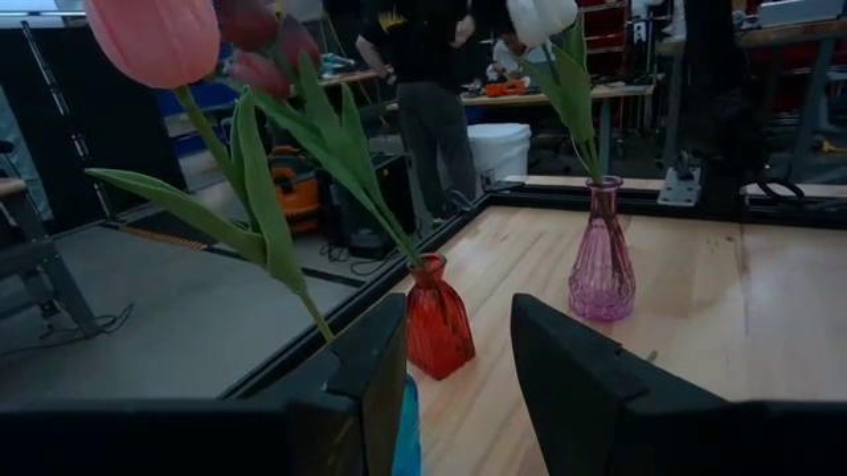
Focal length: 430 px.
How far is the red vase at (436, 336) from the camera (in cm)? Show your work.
Physical size: about 10.8 cm
Opposite edges: (420, 269), (447, 376)
Size in the image = sqrt((447 - 420)^2 + (376 - 269)^2) = 110 px
Distance = focal length * physical size / size in the image = 430 * 10.8 / 110 = 42.2 cm
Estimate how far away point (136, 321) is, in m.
2.238
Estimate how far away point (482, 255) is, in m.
0.626
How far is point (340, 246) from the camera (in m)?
2.765
